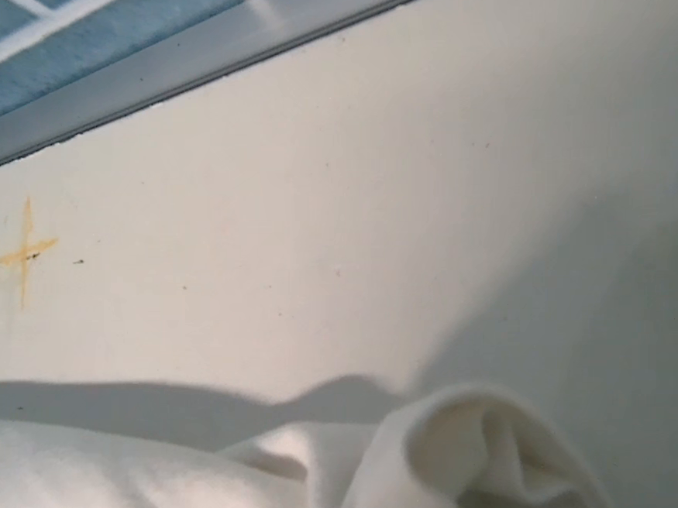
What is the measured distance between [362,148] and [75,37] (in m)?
0.132

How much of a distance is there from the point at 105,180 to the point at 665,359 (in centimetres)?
15.6

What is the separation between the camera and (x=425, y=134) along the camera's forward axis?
115mm

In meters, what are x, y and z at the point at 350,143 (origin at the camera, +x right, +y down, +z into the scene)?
(0.003, -0.024, 0.125)

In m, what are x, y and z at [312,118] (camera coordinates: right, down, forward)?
(-0.006, -0.031, 0.132)

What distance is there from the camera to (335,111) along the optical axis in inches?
5.07

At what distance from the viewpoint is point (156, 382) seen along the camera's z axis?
140mm

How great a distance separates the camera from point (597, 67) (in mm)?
100

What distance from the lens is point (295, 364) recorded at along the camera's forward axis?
4.71 inches

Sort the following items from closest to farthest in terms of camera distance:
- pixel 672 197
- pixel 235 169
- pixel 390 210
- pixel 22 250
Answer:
pixel 672 197 < pixel 390 210 < pixel 235 169 < pixel 22 250

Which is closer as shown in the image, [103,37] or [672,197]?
[672,197]

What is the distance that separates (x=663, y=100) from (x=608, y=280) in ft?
0.106

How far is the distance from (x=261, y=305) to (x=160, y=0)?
0.363 ft

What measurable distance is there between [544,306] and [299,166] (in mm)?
66

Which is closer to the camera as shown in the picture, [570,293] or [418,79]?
[570,293]

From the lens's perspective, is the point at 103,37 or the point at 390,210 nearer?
the point at 390,210

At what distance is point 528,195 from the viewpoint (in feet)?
0.331

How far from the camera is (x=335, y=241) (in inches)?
4.77

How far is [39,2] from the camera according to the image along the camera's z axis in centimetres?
18.0

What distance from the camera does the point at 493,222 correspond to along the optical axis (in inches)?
4.07

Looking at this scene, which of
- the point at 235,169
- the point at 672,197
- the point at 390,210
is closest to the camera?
the point at 672,197

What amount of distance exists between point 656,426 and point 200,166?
0.122 m

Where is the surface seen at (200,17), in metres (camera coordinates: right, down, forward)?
(-0.047, -0.075, 0.187)
